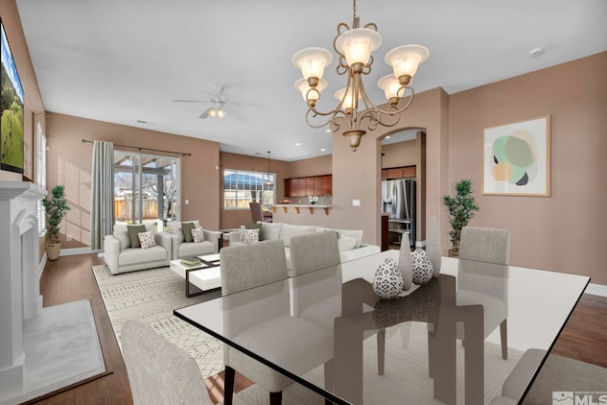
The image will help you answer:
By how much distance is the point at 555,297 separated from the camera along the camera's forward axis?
5.08 feet

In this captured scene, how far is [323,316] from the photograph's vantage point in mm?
1363

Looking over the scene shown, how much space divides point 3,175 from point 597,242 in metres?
5.97

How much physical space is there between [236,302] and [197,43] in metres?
2.84

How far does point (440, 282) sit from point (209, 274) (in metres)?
2.43

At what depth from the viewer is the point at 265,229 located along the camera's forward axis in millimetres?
5082

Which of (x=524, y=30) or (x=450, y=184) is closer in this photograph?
(x=524, y=30)

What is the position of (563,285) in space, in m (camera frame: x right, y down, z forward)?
(1.64, 0.52, 1.73)

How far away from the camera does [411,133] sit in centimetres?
657

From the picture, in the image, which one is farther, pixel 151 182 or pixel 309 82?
pixel 151 182

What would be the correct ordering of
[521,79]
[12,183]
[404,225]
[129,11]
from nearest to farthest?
[12,183] → [129,11] → [521,79] → [404,225]

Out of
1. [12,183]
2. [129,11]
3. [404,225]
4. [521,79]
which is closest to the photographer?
[12,183]

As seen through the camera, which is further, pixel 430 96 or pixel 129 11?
pixel 430 96

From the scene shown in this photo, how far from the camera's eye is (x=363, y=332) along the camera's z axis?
1.15 m

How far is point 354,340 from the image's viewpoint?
112cm

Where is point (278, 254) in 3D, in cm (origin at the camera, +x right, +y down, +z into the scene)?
(-16, 34, 177)

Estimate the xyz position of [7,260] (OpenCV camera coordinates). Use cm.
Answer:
(-175, 34, 162)

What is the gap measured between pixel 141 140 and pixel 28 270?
4640mm

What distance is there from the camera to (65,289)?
350 centimetres

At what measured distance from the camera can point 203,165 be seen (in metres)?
7.61

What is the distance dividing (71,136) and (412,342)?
7130mm

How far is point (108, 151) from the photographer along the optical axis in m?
5.89

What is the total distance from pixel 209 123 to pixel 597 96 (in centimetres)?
621
